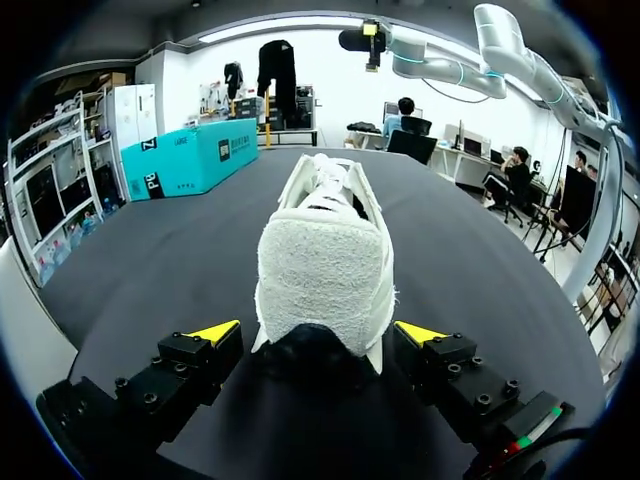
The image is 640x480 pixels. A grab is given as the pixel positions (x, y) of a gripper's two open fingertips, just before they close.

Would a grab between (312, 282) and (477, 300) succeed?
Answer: No

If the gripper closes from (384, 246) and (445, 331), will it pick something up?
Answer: No

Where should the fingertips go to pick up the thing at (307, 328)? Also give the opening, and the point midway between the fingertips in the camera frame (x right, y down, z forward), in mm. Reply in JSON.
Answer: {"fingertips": [[245, 270], [408, 292]], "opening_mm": 71, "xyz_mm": [2, 16, 86]}

